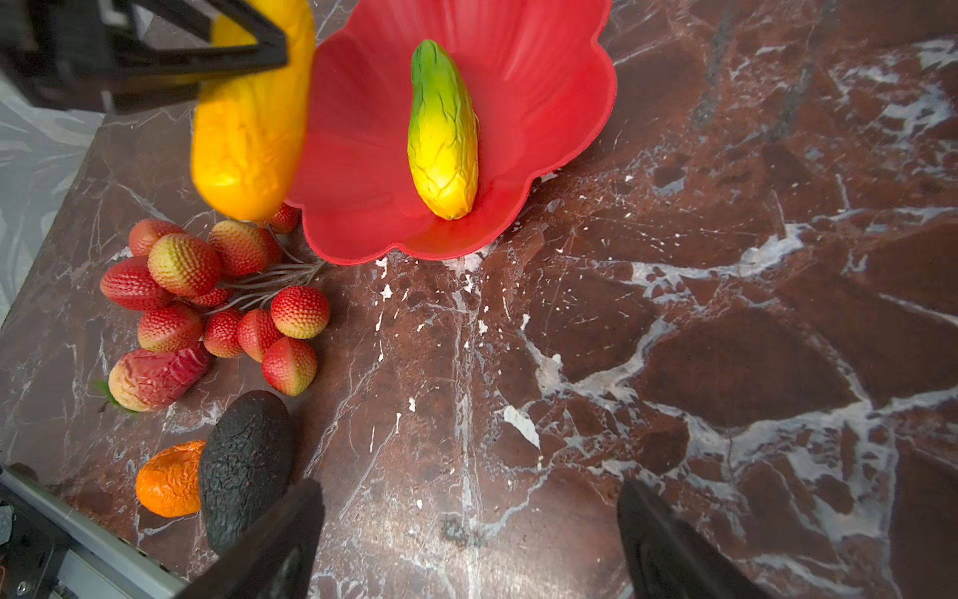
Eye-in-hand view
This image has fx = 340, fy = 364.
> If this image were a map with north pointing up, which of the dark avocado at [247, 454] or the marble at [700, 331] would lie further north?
the marble
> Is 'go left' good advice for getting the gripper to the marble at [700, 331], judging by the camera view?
no
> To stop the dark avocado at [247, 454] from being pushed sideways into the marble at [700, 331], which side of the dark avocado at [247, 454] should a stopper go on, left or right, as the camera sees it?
right
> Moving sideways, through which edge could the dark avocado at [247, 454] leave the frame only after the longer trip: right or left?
right
